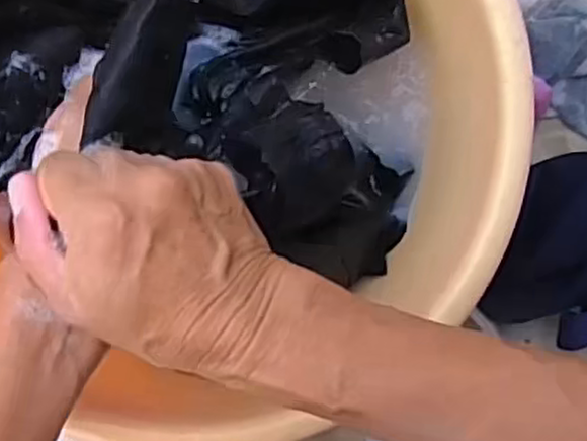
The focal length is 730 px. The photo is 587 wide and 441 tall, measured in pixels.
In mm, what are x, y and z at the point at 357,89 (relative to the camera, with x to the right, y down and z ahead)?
(42, -87, 486)

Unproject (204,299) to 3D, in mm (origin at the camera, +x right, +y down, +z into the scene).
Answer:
(-36, 31, 292)

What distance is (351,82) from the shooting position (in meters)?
0.485

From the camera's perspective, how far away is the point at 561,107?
0.529m

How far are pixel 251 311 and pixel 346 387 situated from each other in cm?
4.8

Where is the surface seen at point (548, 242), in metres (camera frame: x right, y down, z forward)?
(0.172, 0.014, 0.507)

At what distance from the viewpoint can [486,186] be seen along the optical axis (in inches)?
16.36

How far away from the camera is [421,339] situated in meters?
0.299

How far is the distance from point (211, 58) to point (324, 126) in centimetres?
13.7

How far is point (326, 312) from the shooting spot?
0.305 metres

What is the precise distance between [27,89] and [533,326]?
0.394 metres

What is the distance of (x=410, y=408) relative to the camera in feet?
0.937

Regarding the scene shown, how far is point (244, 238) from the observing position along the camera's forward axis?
0.308m

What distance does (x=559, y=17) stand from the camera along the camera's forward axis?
50.0 centimetres

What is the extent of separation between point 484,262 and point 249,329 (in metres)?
0.173

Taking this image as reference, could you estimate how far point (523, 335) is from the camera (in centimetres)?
55.8

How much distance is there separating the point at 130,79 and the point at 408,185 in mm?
225

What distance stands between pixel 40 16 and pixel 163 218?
0.179 m
